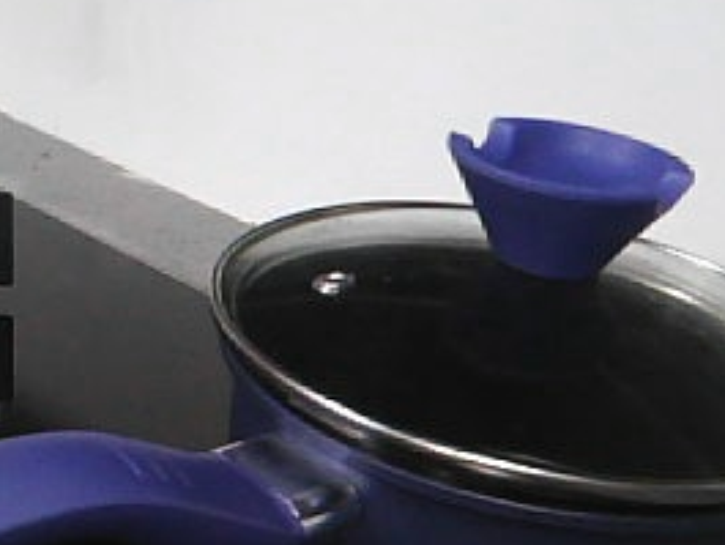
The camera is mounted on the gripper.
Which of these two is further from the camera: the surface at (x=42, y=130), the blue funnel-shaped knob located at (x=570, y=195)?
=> the surface at (x=42, y=130)
